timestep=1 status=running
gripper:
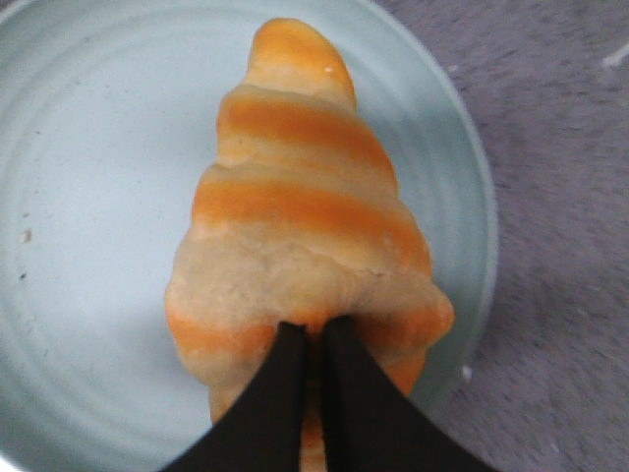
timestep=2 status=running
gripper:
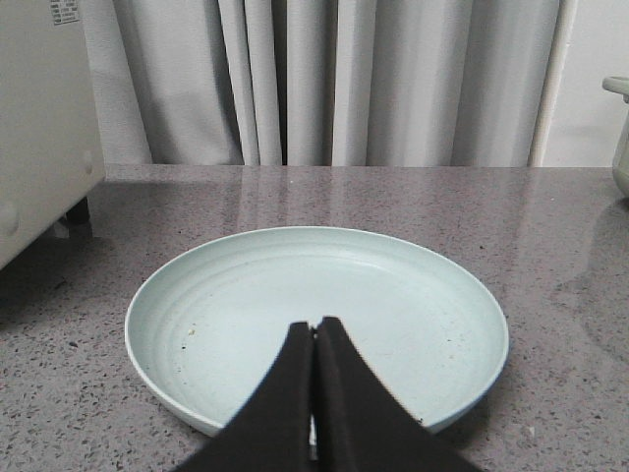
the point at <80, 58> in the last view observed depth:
37.9 cm.
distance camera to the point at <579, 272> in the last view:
36.6 cm.
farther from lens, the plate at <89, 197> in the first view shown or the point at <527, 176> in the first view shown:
The point at <527, 176> in the first view shown.
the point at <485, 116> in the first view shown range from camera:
22.9 cm.
